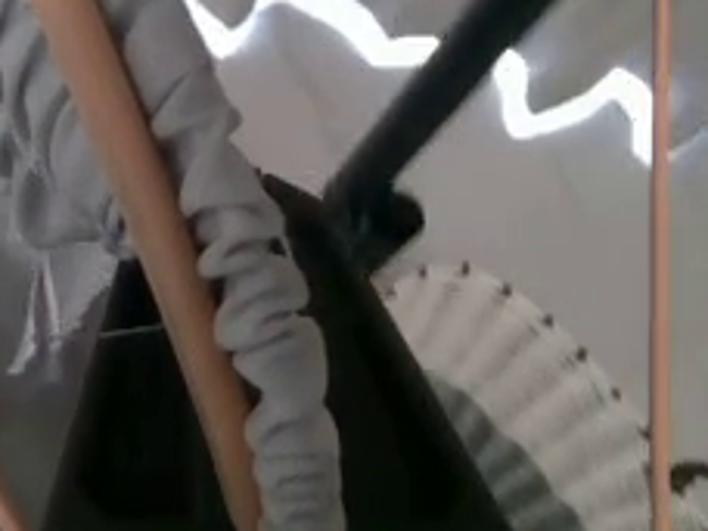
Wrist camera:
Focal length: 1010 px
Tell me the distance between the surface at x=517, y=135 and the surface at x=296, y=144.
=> As the crow flies, the surface at x=517, y=135 to the surface at x=296, y=144 is 0.31 metres.
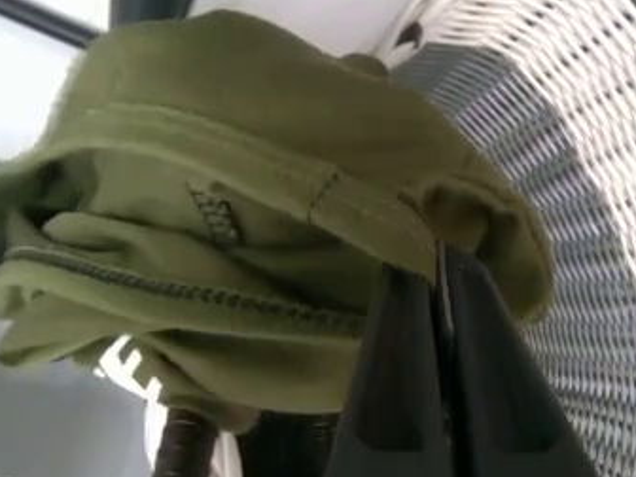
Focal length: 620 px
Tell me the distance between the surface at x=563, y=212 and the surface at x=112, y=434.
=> As the crow flies, the surface at x=563, y=212 to the surface at x=112, y=434 is 0.45 metres.
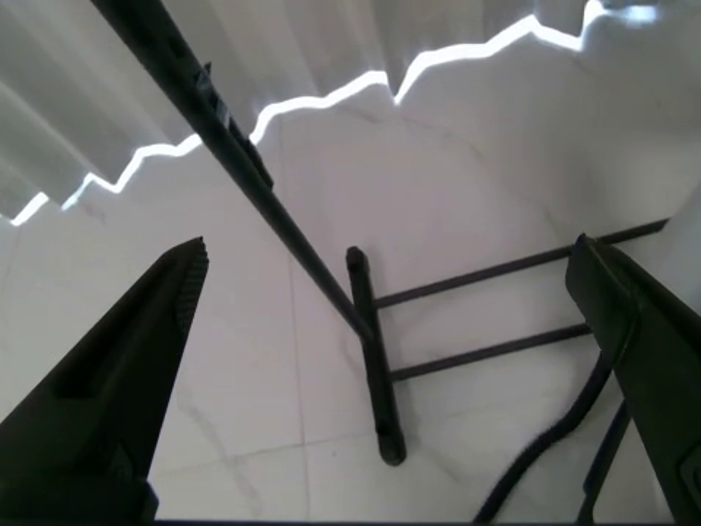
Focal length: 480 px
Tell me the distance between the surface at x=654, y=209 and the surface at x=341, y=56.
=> As the crow flies, the surface at x=654, y=209 to the surface at x=341, y=56 is 0.75 metres.
